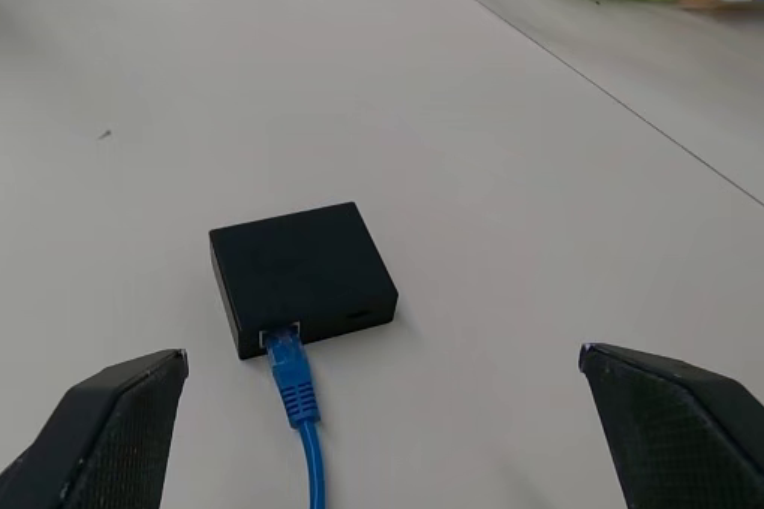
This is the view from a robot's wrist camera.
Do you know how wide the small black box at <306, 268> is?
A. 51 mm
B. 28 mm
A.
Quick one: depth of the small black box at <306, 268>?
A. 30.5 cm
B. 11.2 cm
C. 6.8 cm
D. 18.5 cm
D.
